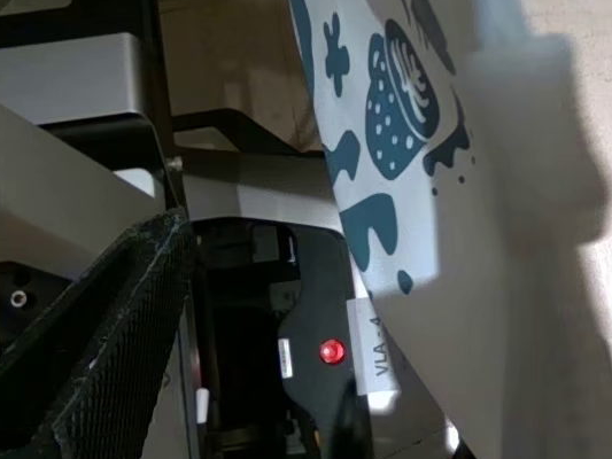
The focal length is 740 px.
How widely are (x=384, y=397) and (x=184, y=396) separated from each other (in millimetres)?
367

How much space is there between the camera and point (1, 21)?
491 millimetres

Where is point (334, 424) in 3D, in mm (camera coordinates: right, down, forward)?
(32, 205, 777)

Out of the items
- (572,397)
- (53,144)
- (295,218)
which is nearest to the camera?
(572,397)

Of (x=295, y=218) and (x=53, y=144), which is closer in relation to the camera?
(x=53, y=144)

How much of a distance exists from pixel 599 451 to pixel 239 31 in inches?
39.96

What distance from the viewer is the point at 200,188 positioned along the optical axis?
0.856 meters

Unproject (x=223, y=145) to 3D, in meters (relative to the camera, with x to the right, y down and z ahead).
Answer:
(-0.092, -0.098, 0.891)

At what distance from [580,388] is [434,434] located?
52.3cm

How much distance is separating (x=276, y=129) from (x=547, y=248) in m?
0.875

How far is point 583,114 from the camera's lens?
0.894ft

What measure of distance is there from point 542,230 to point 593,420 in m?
0.072

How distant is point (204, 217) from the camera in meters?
0.850

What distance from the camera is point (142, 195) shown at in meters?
0.436

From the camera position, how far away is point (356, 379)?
0.773 metres

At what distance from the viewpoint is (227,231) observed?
2.840ft

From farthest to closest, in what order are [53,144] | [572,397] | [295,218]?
[295,218]
[53,144]
[572,397]

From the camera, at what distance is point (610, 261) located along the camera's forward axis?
0.852ft

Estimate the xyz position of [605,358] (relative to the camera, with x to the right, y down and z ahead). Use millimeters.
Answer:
(108, 46, 253)

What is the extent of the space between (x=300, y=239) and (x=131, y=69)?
394 mm

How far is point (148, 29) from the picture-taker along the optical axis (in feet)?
1.581

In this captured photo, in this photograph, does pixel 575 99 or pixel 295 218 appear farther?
pixel 295 218
